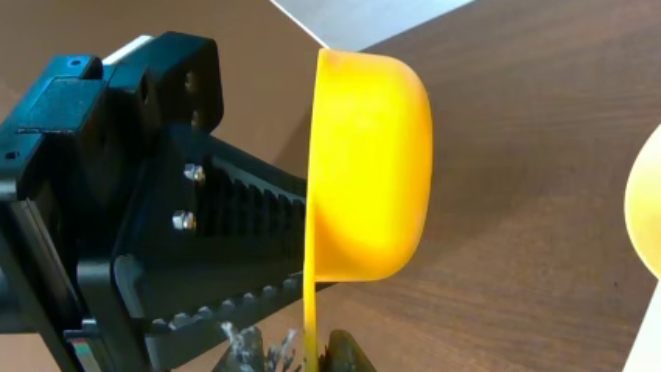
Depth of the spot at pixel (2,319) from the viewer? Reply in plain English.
The camera is 136mm from the spot at pixel (2,319).
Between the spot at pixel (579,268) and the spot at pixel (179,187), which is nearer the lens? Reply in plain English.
It's the spot at pixel (179,187).
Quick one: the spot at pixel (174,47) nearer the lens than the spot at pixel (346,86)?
nope
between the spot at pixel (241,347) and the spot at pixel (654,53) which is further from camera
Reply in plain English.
The spot at pixel (654,53) is farther.
